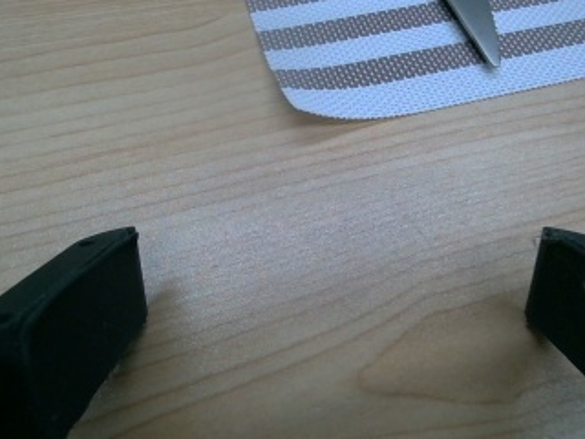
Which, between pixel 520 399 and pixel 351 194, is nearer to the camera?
pixel 520 399

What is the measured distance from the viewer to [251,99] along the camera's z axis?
0.412ft

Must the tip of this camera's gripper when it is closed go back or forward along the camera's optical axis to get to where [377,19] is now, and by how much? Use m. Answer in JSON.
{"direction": "forward", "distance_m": 0.029}

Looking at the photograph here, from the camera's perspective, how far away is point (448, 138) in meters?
0.120

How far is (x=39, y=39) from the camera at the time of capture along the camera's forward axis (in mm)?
137

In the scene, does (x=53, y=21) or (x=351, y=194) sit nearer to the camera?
(x=351, y=194)

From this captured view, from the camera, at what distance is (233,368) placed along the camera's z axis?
3.57 inches

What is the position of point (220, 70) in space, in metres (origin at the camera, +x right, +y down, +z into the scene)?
(-0.024, -0.049, 0.131)

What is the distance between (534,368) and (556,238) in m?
0.034

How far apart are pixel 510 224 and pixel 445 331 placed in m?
0.037

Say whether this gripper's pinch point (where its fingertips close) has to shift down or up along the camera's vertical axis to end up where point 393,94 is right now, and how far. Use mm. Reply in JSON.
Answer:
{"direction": "up", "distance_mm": 47}

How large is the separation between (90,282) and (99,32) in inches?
4.40

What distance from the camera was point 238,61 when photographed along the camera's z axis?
13.3 cm

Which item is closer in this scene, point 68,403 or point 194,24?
point 68,403

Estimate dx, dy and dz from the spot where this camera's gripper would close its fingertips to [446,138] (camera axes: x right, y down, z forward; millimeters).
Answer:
(36, -31, 7)

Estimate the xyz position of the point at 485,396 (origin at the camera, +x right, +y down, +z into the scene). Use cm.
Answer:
(4.3, 4.0, 8.8)

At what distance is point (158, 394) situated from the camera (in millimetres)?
88

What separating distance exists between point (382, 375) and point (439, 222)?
0.044 meters

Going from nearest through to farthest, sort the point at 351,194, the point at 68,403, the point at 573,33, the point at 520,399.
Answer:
the point at 68,403, the point at 520,399, the point at 351,194, the point at 573,33

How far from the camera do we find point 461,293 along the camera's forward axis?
0.099 metres

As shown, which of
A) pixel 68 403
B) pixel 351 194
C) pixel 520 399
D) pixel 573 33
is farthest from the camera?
pixel 573 33

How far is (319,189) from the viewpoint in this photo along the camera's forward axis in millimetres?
112

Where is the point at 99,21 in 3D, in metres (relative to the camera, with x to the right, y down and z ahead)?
(-0.069, -0.072, 0.142)

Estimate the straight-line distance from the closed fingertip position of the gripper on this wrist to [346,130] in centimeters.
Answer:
3.5

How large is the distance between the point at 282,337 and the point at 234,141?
0.192ft

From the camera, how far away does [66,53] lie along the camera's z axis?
0.441 feet
